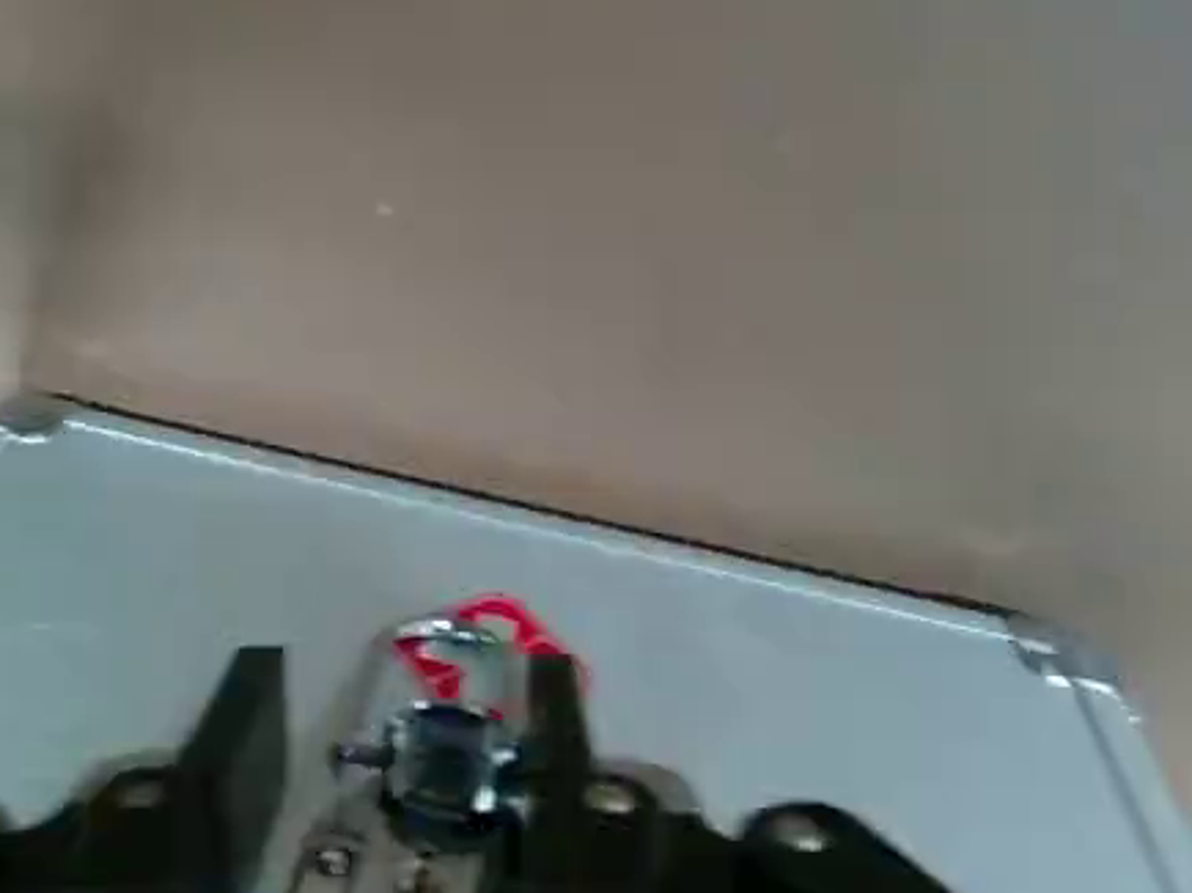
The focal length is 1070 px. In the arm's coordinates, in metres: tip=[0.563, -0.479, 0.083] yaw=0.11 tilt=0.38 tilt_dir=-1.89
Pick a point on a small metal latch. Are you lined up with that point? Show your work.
Small metal latch: pixel (446, 759)
Where the gripper would land: (407, 707)
Gap right in the picture ~ 0.008 m
Gap up in the picture ~ -0.002 m
Picture right, in the arm's axes = (cos(yaw), sin(yaw)) = (cos(0.11), sin(0.11)) = (0.994, 0.110)
Picture up, in the arm's axes = (-sin(yaw), cos(yaw)) = (-0.110, 0.994)
Move = gap right * picture right + gap up * picture up = 0.008 * (0.994, 0.110) + (-0.002) * (-0.110, 0.994) = (0.008, -0.001) m
Target = tip + move = (0.563, -0.479) + (0.008, -0.001) = (0.571, -0.480) m
Distance to move = sqrt(0.008**2 + (-0.001)**2) = 0.008 m
Lined up (within 0.02 m)? 0.008 < 0.02, so yes
